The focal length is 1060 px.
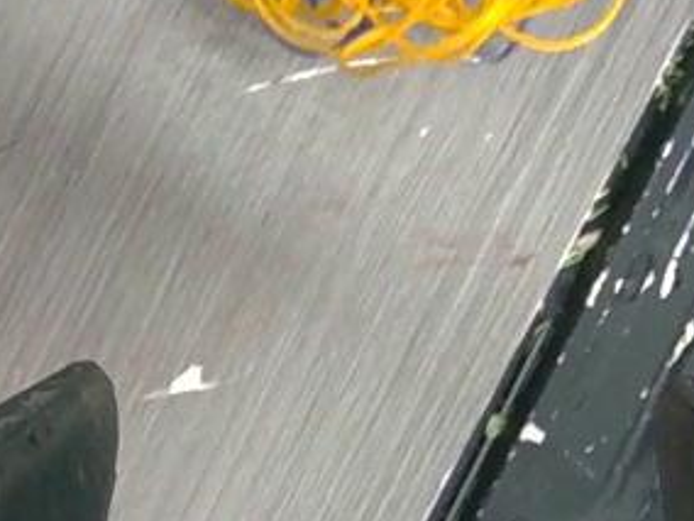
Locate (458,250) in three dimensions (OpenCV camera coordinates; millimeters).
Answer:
(39, -3, 366)

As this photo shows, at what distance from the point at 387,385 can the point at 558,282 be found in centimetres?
7.2

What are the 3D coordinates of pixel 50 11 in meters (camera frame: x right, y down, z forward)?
(-0.090, -0.076, 0.324)

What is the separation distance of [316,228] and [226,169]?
36 mm

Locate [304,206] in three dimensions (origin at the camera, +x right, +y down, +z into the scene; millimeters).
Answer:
(-14, -18, 351)

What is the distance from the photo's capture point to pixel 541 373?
0.381m

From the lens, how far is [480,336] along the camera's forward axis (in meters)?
0.373

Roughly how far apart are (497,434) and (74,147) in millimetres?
177

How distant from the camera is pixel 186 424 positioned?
0.354 meters

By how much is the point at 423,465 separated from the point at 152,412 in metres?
0.097

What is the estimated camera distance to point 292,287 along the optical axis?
0.355 m

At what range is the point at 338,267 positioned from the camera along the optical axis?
35.7 cm

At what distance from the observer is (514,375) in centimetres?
37.9

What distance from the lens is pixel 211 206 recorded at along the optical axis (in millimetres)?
345

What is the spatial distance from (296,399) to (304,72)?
0.360 feet

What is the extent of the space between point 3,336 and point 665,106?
0.246 m

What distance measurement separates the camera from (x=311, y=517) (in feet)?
1.212

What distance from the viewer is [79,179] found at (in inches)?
13.16
